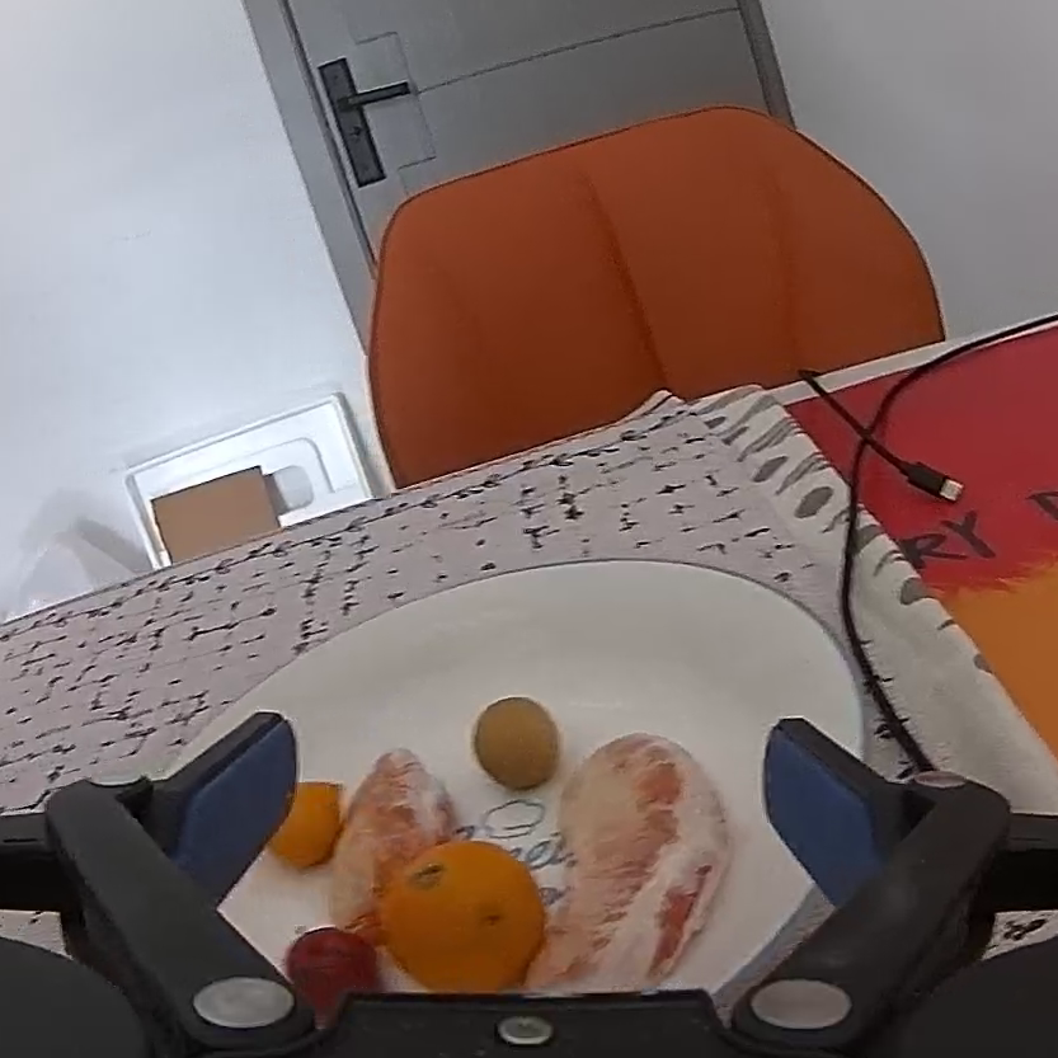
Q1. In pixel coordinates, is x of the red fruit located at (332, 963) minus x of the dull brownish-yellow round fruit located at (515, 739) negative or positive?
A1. Negative.

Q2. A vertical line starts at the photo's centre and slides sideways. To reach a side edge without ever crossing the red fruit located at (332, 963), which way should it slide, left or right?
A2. Right.

